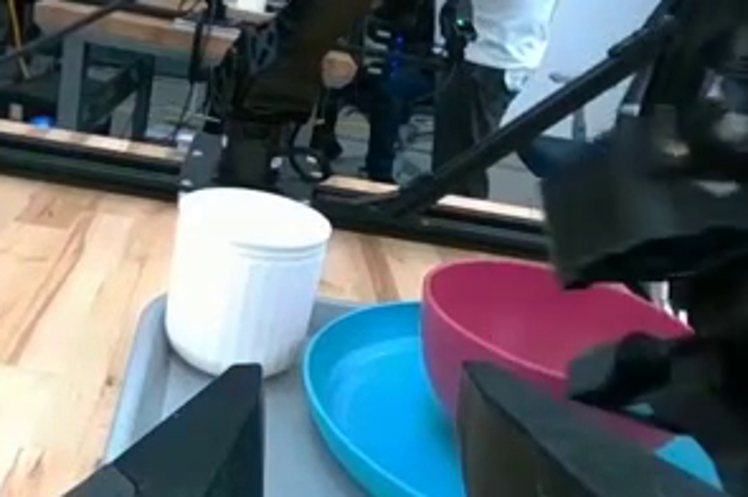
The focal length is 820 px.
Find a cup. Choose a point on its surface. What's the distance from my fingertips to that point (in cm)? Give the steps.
Where the fingertips would meet: pixel (371, 401), depth ≈ 11.0 cm
Cup: pixel (247, 275), depth ≈ 43.4 cm
Forward = object depth - fingertip depth = 43.4 - 11.0 = 32.4 cm
Right of the fingertips ≈ -3.6 cm
Down from the fingertips ≈ -1.0 cm
Straight-line distance = √(forward² + right² + down²) = √(32.4² + (-3.6)² + (-1.0)²) = 32.6 cm
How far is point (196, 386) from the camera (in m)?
0.447
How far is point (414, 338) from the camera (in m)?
0.523
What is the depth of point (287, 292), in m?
0.447
